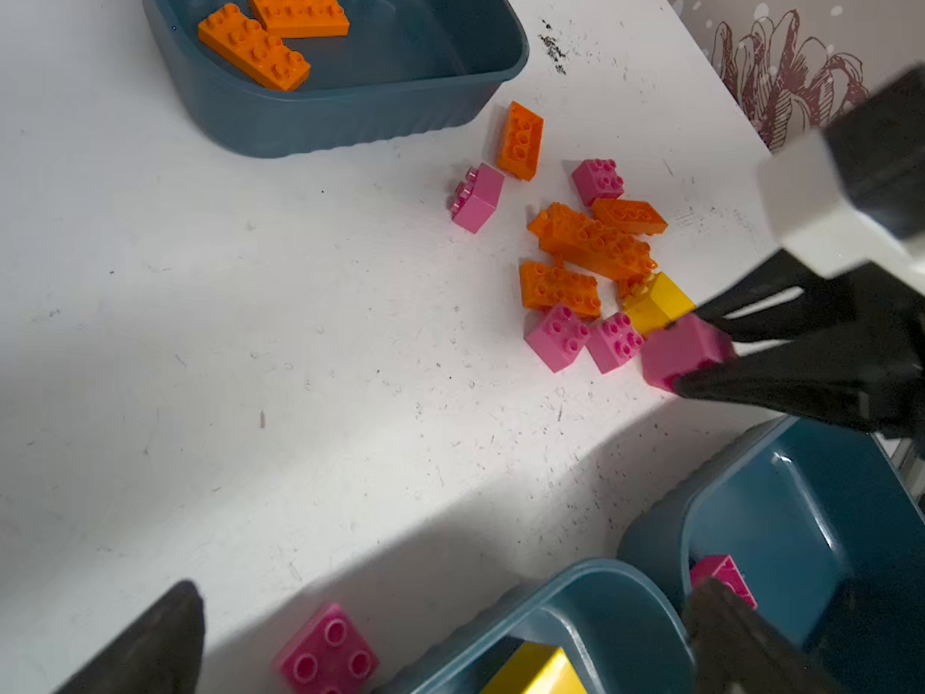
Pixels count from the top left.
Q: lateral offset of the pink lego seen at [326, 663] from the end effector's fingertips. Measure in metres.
Looks like 0.05 metres to the left.
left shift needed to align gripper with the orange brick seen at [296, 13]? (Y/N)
Y
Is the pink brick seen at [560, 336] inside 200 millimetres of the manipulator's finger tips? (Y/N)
N
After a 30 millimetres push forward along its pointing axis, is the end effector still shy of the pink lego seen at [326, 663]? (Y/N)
Y
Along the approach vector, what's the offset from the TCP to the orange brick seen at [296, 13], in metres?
0.34 metres or so.
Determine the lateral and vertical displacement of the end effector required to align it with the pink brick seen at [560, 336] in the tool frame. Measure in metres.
The sideways and vertical offset from the gripper's axis to the pink brick seen at [560, 336] is 0.08 metres to the right and 0.07 metres down.
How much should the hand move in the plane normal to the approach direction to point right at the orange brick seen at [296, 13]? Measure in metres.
The gripper should go 0.10 metres to the left and 0.11 metres up.
